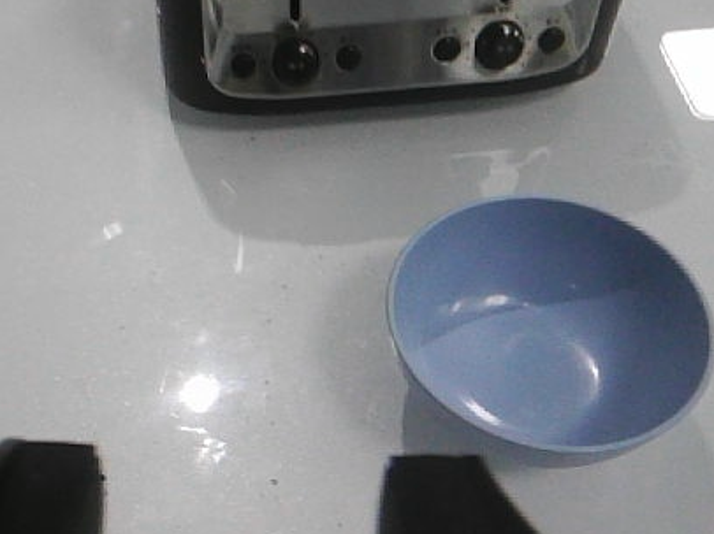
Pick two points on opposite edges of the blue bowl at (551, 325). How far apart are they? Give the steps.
Physical size: about 13.3 cm
Opposite edges: (402, 252), (695, 398)
Size in the image = sqrt((695 - 402)^2 + (398 - 252)^2) = 327 px
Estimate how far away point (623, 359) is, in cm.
39.9
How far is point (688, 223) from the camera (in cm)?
46.6
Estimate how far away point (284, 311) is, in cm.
44.3
